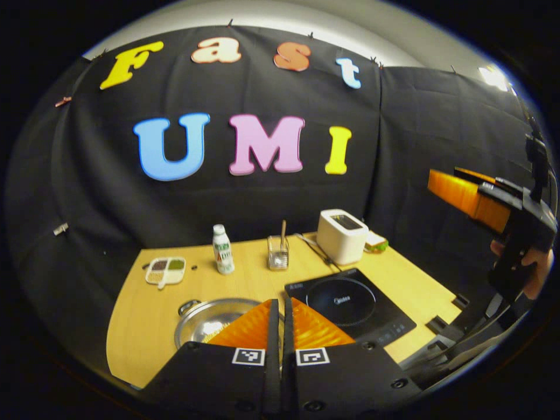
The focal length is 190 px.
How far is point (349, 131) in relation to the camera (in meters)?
0.890

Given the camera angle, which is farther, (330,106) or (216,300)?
(330,106)

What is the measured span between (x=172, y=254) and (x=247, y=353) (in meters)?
0.819

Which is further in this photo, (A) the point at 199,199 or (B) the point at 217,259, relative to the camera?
(A) the point at 199,199

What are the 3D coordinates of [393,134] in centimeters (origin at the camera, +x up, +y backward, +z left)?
(54.2, -92.6, -71.0)

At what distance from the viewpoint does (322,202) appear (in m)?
1.016

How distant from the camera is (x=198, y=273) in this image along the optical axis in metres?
0.618

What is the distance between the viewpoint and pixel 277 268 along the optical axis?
645 millimetres

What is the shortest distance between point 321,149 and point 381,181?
0.493 metres

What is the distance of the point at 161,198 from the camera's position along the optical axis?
0.710 meters

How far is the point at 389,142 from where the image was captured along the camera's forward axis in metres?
0.969

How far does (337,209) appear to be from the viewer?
1.070 meters

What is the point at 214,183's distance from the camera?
0.788m

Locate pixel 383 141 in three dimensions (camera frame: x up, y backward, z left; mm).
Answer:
(494, -975, -651)

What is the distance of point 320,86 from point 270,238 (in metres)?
0.882

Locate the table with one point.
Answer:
(141,326)

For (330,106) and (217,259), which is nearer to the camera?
(217,259)

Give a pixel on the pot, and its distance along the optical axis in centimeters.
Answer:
[211,322], 37.0 centimeters

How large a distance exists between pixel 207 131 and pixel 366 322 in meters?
0.925
